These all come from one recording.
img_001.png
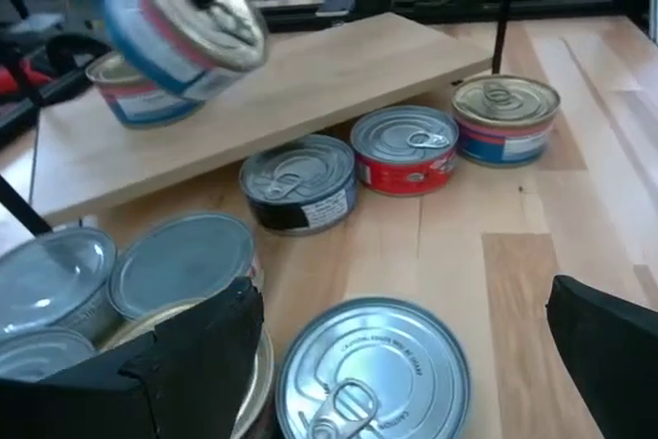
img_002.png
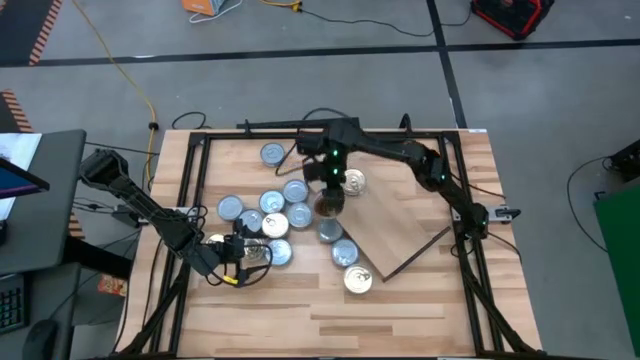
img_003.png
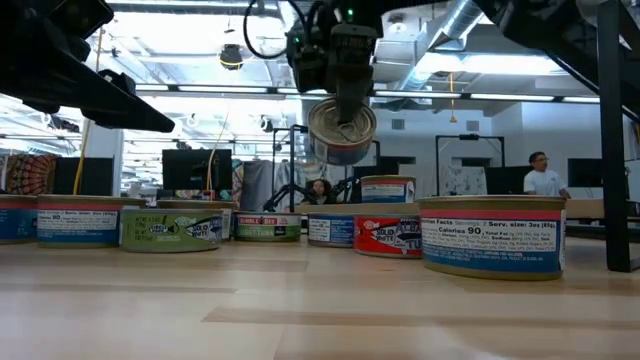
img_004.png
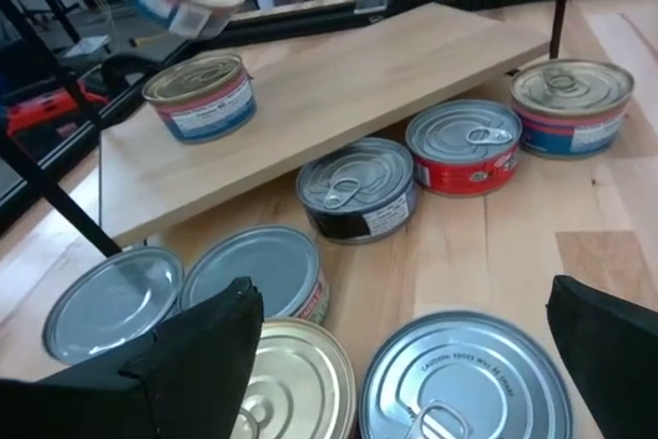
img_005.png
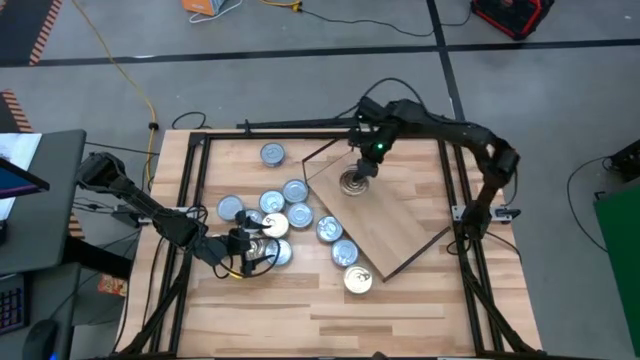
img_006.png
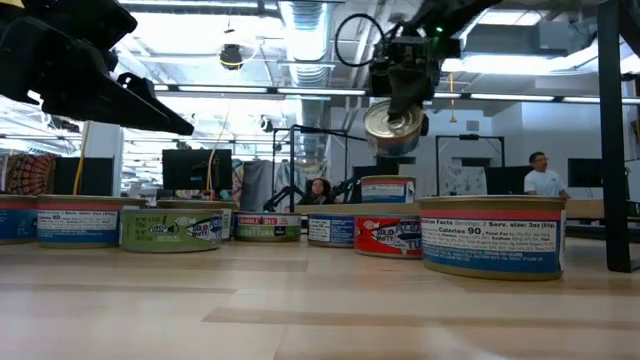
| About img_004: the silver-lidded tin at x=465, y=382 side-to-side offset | 1.3 in right |
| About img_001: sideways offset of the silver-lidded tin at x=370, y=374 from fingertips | 0.3 in left |
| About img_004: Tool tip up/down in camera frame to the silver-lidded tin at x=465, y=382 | Down |
